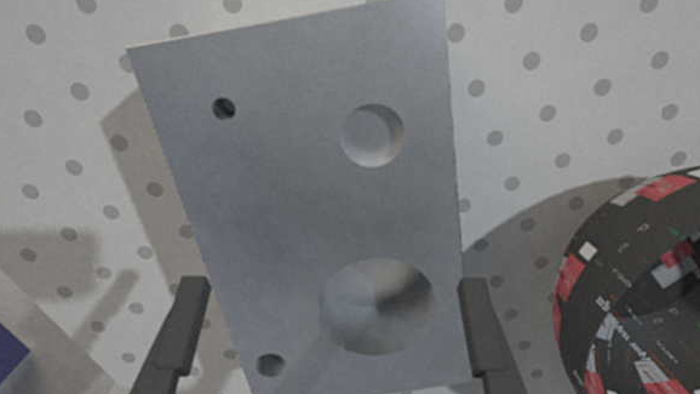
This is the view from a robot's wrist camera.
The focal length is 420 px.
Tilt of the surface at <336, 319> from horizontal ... 90°
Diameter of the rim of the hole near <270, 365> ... 14 millimeters
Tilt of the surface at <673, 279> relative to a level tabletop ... 0°
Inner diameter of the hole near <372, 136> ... 23 millimeters
